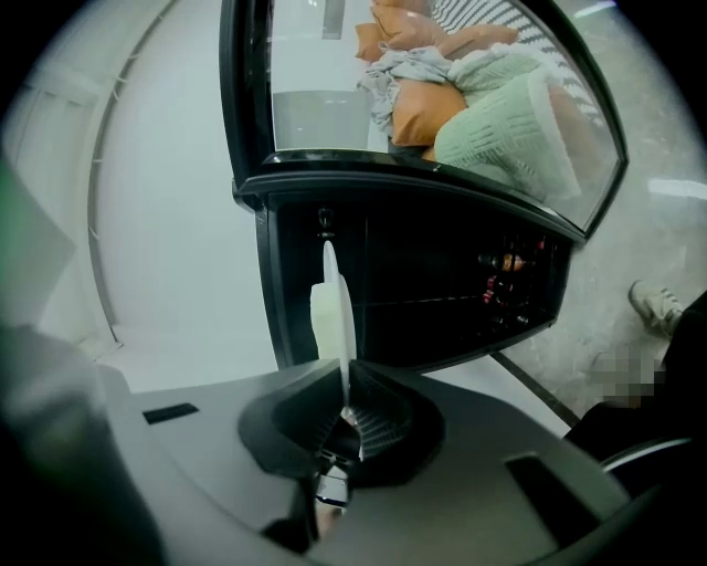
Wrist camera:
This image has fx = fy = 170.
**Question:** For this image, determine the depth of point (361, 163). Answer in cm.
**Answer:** About 16.0 cm from the camera.

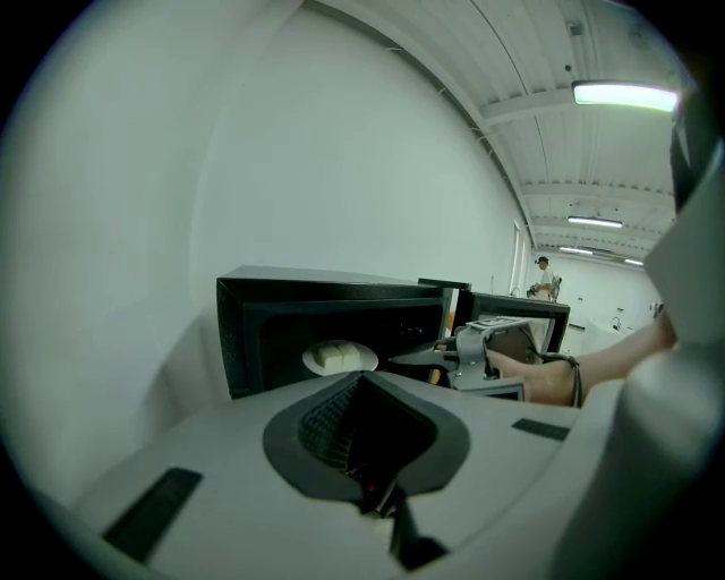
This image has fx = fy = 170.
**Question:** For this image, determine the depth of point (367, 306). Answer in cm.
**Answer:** About 20.5 cm from the camera.

